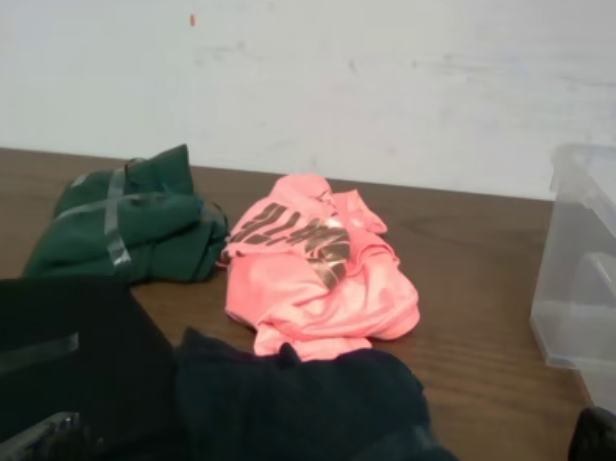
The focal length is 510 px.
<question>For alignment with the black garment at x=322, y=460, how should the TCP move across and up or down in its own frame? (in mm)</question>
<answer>right 1 and down 114</answer>
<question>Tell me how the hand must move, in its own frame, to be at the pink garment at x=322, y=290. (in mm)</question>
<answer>right 1, down 99 and forward 228</answer>
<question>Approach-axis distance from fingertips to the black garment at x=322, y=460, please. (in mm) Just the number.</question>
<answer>97</answer>
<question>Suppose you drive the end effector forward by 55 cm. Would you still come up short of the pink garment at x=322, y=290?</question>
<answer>no</answer>
